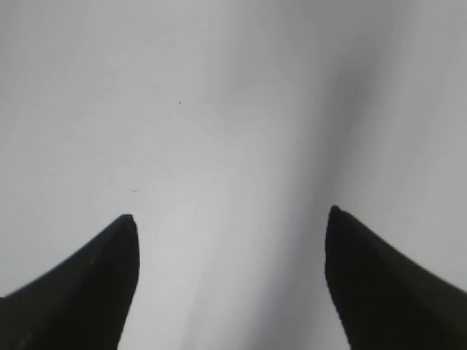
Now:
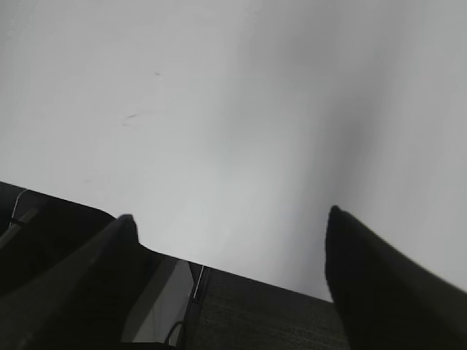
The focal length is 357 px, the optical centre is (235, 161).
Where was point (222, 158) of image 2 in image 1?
[200, 273]
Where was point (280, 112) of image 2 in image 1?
[259, 229]
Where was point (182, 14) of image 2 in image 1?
[159, 133]
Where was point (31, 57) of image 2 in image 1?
[4, 172]
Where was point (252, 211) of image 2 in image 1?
[231, 324]
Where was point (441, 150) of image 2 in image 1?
hidden
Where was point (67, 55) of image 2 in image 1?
[41, 171]
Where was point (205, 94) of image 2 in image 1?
[183, 211]
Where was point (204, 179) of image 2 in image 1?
[183, 293]
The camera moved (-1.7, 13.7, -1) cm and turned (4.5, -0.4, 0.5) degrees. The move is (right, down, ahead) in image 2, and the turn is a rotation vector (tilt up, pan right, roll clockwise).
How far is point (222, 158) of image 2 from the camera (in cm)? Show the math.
Same point in image 1: (200, 273)
Lens distortion: small
With the camera's turn undone = (200, 273) rotated by (-4.5, 0.4, -0.5) degrees = (203, 305)
Shift in y = 305 - 158 = 147 px
Pixels from centre = 305 - 161 = 144 px
Depth = (focal length * move down - pixels from centre * move ahead) / shift = (357 * 13.7 - 144 * (-1)) / 147 = (4890.9 - (-144)) / 147 = 5034.9 / 147 = 34.3 cm
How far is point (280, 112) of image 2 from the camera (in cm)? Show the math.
Same point in image 1: (259, 229)
Lens distortion: small
With the camera's turn undone = (259, 229) rotated by (-4.5, 0.4, -0.5) degrees = (263, 258)
Shift in y = 258 - 112 = 146 px
Pixels from centre = 258 - 161 = 97 px
Depth = (focal length * move down - pixels from centre * move ahead) / shift = (357 * 13.7 - 97 * (-1)) / 146 = (4890.9 - (-97)) / 146 = 4987.9 / 146 = 34.2 cm
